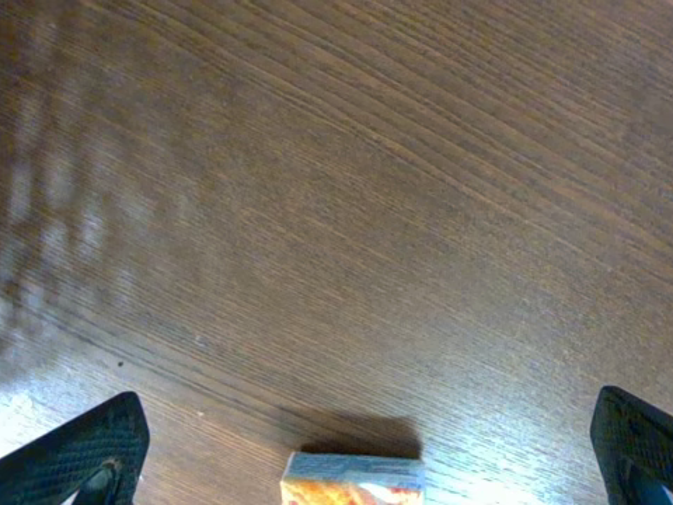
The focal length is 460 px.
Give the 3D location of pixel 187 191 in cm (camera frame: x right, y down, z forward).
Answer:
(-7.3, -3.0, 23.0)

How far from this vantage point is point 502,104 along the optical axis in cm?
19.6

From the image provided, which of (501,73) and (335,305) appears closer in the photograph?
(501,73)

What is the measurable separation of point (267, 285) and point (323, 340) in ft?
0.133

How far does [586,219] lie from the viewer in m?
0.202

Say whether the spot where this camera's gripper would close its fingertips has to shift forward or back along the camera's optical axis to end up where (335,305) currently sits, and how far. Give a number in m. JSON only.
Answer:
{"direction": "forward", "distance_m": 0.138}

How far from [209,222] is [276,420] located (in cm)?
11.5

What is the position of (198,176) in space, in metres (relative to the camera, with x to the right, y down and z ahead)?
(-0.066, -0.037, 0.227)

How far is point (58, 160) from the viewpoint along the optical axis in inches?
9.30

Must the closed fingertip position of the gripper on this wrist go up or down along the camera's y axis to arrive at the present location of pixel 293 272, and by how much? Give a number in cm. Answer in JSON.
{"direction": "up", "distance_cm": 2.4}

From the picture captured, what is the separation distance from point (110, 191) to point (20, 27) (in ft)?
0.270

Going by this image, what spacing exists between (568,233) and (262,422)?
7.50 inches

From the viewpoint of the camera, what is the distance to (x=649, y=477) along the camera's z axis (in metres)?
0.073

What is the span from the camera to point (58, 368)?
271mm

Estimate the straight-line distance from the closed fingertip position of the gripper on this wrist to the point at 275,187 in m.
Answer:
0.147

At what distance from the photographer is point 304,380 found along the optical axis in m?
0.248

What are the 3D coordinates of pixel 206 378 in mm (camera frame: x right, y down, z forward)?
(-71, 69, 257)

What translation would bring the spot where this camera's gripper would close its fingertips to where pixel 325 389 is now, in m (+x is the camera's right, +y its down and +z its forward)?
(-0.012, 0.040, 0.152)

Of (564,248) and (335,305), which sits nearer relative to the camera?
(564,248)

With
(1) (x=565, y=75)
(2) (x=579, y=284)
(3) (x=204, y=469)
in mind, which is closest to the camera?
(1) (x=565, y=75)

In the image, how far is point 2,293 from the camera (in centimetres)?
26.3

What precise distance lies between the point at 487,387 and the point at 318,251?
0.113m

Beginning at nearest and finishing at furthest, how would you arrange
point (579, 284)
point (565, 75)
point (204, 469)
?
1. point (565, 75)
2. point (579, 284)
3. point (204, 469)

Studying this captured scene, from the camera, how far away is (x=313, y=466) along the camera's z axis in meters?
0.243

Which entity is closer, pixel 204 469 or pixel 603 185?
pixel 603 185

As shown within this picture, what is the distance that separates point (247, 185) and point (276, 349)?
0.087 meters

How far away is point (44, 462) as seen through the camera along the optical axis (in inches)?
2.73
